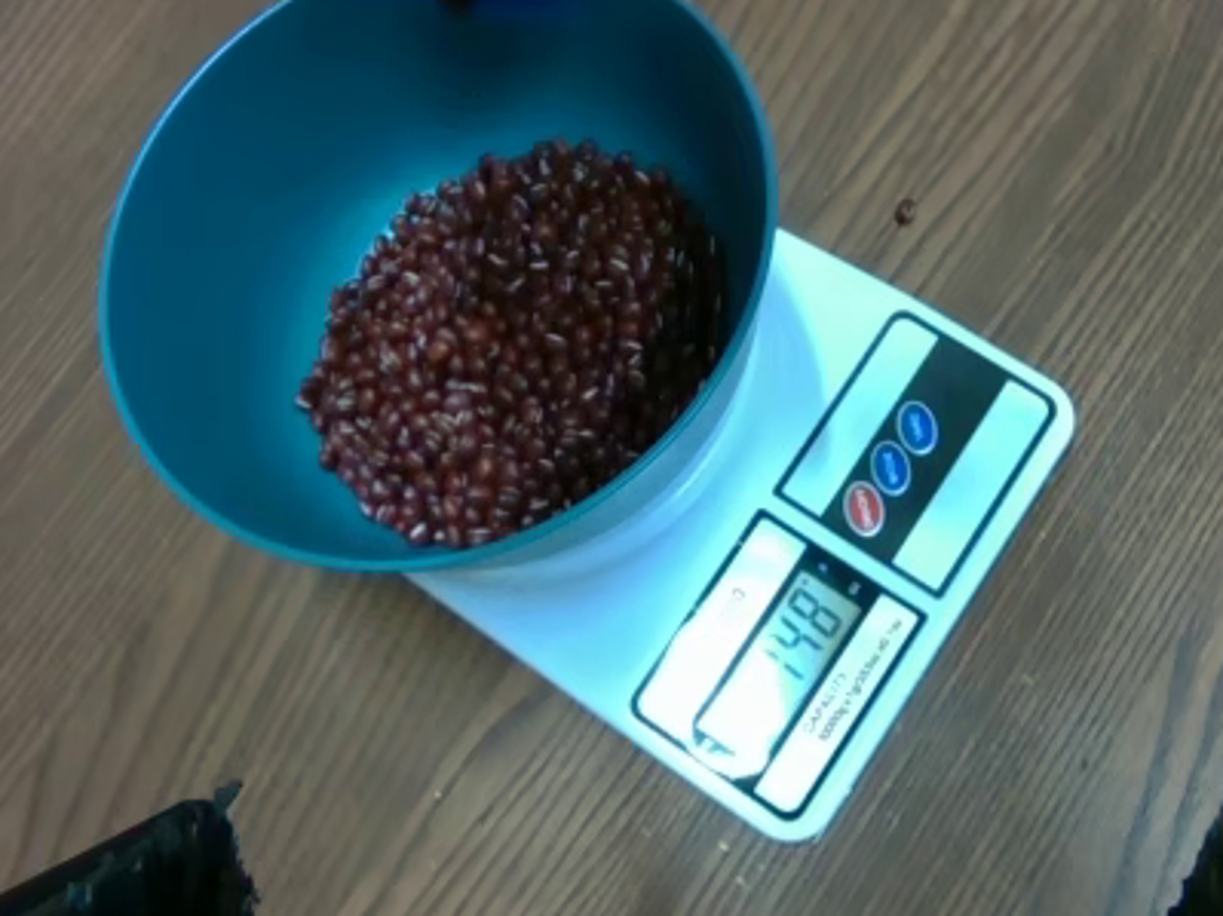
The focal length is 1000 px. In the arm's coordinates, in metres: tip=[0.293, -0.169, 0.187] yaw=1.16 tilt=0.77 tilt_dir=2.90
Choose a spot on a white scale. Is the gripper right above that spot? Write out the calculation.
White scale: pixel (740, 623)
Going straight down, the gripper lands at: (841, 836)
Error right in the image ≈ -0.026 m
Error up in the image ≈ 0.056 m
Image right, in the arm's axes = (cos(yaw), sin(yaw)) = (cos(1.16), sin(1.16)) = (0.399, 0.917)
Image up, in the arm's axes = (-sin(yaw), cos(yaw)) = (-0.917, 0.399)
Move = error right * image right + error up * image up = -0.026 * (0.399, 0.917) + 0.056 * (-0.917, 0.399) = (-0.062, -0.001) m
New position = tip + move = (0.293, -0.169) + (-0.062, -0.001) = (0.231, -0.170) m
Length of the move = sqrt((-0.062)^2 + (-0.001)^2) = 0.062 m
Lined up (within 0.02 m)? 0.062 >= 0.02, so no
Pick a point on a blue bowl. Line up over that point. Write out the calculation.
Blue bowl: pixel (350, 102)
Going straight down, the gripper lands at: (841, 836)
Error right in the image ≈ -0.129 m
Error up in the image ≈ 0.199 m
Image right, in the arm's axes = (cos(yaw), sin(yaw)) = (cos(1.16), sin(1.16)) = (0.399, 0.917)
Image up, in the arm's axes = (-sin(yaw), cos(yaw)) = (-0.917, 0.399)
Move = error right * image right + error up * image up = -0.129 * (0.399, 0.917) + 0.199 * (-0.917, 0.399) = (-0.234, -0.039) m
New position = tip + move = (0.293, -0.169) + (-0.234, -0.039) = (0.059, -0.208) m
Length of the move = sqrt((-0.234)^2 + (-0.039)^2) = 0.237 m
Lined up to begin with (within 0.02 m)? 0.237 >= 0.02, so no
